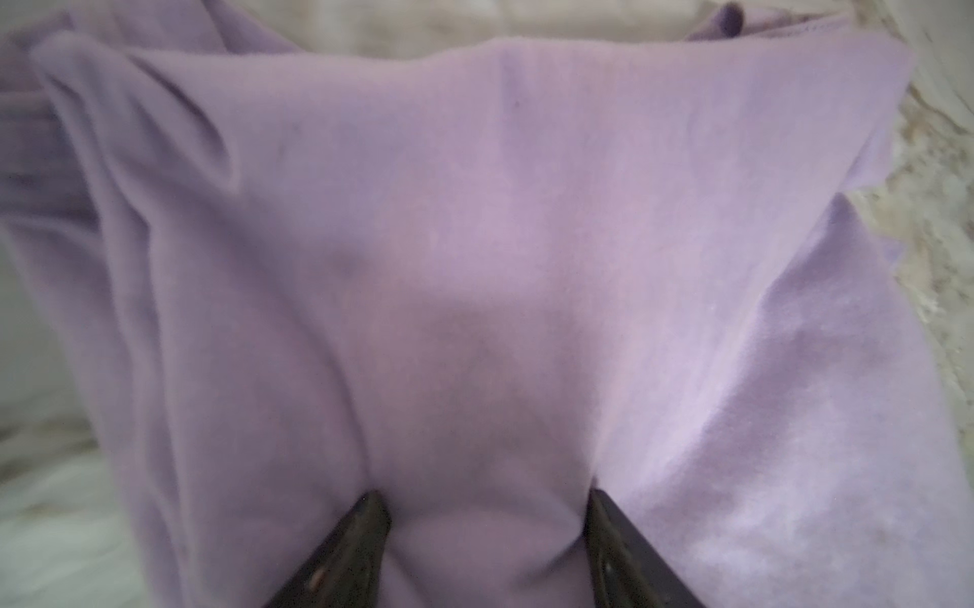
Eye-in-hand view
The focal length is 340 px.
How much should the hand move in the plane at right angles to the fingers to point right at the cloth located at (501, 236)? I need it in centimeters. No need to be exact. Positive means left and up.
[-1, 7]

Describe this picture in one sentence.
Two dark gripper fingertips press into a piece of light purple fabric that lies in folds on a pale, mottled surface.

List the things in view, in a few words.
Purple cloth, two dark gripper fingertips, mottled surface

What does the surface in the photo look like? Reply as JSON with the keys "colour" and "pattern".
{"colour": "pale whitish grey with brownish patches", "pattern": "mottled, marble-like"}

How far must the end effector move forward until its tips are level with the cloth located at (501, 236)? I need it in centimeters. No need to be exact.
3

